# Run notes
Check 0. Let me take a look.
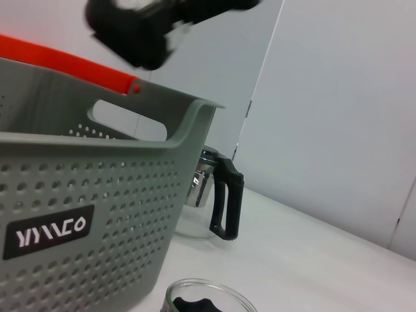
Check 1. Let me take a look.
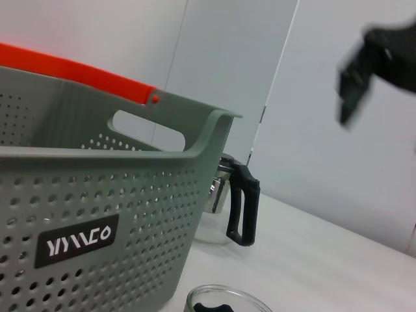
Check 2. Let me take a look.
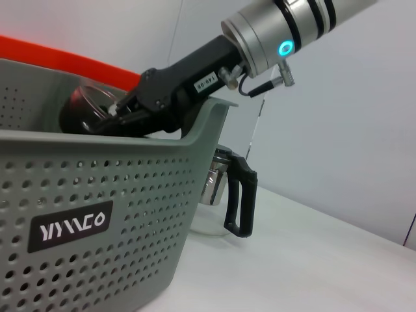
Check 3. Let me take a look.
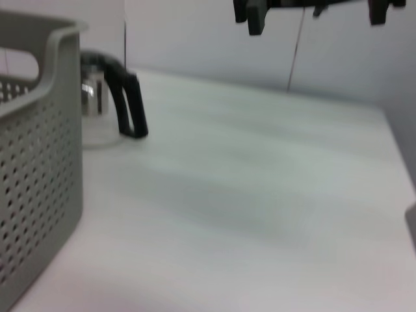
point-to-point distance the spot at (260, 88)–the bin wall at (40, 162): 0.65 m
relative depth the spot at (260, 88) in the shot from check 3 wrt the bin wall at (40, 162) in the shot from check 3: 0.58 m
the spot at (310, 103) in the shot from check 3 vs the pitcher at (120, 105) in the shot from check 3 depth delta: 0.28 m
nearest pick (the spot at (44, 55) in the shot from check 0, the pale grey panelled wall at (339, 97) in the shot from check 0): The spot at (44, 55) in the shot from check 0
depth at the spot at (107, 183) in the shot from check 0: 0.26 m
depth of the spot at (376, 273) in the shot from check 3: 0.37 m
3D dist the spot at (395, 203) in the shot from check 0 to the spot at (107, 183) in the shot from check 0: 0.73 m
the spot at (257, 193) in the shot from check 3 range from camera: 0.49 m
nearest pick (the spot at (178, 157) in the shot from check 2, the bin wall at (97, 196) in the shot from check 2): The bin wall at (97, 196) in the shot from check 2
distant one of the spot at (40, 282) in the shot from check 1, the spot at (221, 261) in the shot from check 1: The spot at (221, 261) in the shot from check 1
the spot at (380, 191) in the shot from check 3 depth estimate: 0.52 m
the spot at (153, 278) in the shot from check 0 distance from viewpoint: 0.36 m
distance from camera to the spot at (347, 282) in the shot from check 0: 0.57 m
